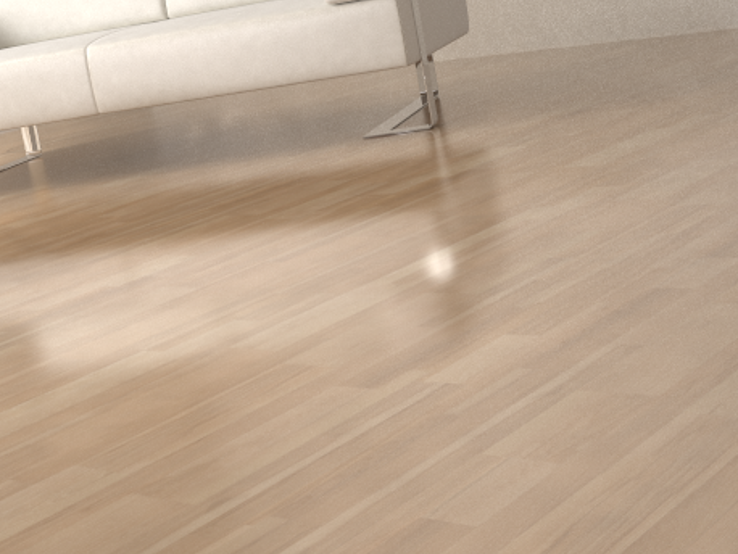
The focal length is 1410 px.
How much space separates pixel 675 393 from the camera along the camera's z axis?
1466mm

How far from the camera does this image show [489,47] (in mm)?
5539

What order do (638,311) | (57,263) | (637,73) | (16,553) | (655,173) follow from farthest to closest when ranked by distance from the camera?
(637,73)
(57,263)
(655,173)
(638,311)
(16,553)

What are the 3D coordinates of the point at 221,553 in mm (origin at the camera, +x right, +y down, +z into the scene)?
(-132, 245, 1274)

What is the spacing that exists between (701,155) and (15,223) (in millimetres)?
1675

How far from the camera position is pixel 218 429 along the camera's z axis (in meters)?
1.61

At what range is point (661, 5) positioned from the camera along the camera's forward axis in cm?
502

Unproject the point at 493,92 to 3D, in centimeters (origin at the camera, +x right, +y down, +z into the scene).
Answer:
(38, -57, 431)

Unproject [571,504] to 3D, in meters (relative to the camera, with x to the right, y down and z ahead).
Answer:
(0.17, 0.20, 1.24)

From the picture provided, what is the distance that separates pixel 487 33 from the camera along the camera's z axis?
5522 mm

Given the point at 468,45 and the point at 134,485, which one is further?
the point at 468,45

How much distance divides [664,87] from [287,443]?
2458mm

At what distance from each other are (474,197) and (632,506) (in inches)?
59.9

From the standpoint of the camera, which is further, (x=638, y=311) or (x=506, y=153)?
(x=506, y=153)

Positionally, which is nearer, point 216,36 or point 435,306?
point 435,306

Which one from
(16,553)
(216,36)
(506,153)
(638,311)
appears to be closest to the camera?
(16,553)

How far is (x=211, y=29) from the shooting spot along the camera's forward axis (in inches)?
145

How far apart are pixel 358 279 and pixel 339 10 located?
5.05 feet

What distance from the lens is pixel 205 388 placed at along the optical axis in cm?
178

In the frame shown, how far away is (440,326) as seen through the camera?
1.87m

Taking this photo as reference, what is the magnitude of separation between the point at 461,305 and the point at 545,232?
395 millimetres

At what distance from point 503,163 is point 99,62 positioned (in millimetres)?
1321

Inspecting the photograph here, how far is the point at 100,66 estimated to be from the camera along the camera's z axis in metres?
3.78
